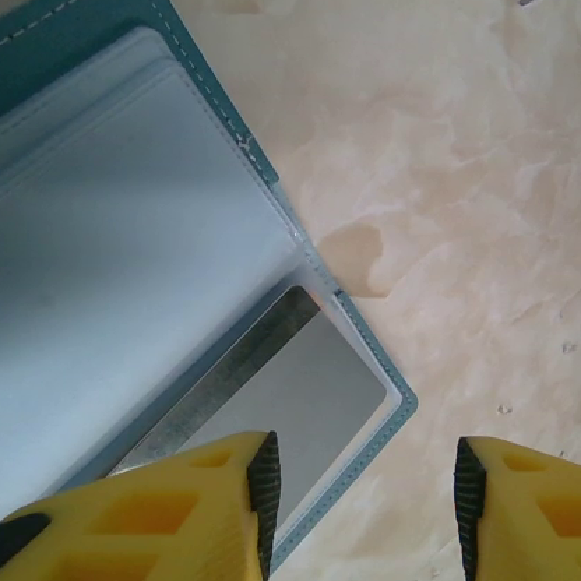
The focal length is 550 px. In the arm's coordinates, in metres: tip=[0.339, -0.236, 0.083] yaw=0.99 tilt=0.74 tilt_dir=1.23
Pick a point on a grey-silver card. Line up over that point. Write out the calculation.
Grey-silver card: pixel (303, 395)
Going straight down, the gripper lands at: (216, 350)
Gap right in the picture ~ 0.025 m
Gap up in the picture ~ -0.022 m
Picture right, in the arm's axes = (cos(yaw), sin(yaw)) = (cos(0.99), sin(0.99)) = (0.549, 0.836)
Picture up, in the arm's axes = (-sin(yaw), cos(yaw)) = (-0.836, 0.549)
Move = gap right * picture right + gap up * picture up = 0.025 * (0.549, 0.836) + (-0.022) * (-0.836, 0.549) = (0.032, 0.009) m
Target = tip + move = (0.339, -0.236) + (0.032, 0.009) = (0.371, -0.227) m
Length of the move = sqrt(0.032**2 + 0.009**2) = 0.033 m
Lined up to begin with (within 0.02 m)? 0.033 >= 0.02, so no
